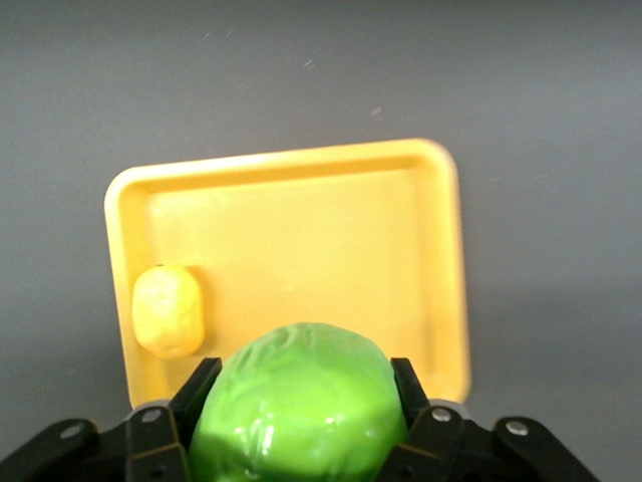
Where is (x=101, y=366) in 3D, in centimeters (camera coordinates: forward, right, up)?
(40.4, -23.3, -12.9)

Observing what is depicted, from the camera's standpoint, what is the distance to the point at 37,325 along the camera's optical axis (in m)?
0.404

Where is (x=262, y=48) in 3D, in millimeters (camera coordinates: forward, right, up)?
(376, -60, 189)

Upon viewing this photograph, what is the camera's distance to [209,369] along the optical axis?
0.144 meters

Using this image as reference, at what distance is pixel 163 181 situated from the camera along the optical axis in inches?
14.70

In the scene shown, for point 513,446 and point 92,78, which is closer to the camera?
point 513,446

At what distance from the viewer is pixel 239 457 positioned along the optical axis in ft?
0.333

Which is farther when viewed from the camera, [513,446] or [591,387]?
[591,387]

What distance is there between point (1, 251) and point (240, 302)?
25.7 cm

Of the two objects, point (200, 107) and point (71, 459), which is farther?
point (200, 107)

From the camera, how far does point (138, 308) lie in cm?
34.0

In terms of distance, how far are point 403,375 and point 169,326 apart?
26.1 centimetres

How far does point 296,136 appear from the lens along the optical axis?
380 mm

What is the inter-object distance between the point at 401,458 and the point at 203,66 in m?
0.392

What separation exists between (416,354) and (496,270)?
115 millimetres

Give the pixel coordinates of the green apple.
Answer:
[294,412]

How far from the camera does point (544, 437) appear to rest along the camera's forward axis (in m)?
0.099

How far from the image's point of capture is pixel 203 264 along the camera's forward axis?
0.389 meters
